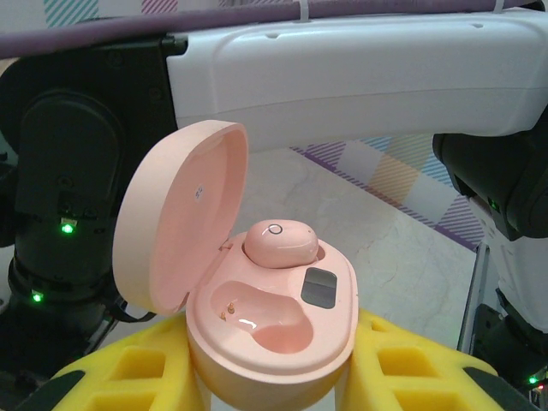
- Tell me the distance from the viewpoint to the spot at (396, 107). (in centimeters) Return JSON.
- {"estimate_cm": 15.7}
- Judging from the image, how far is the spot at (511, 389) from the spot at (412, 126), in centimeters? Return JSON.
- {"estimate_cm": 12.9}
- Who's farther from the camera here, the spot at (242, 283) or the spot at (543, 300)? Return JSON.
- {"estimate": "spot at (543, 300)"}
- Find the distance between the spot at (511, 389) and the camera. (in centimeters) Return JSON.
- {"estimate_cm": 6.3}
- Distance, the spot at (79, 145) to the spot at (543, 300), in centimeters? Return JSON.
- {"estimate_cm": 37.5}
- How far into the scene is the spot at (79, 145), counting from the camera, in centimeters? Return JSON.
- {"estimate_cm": 12.8}
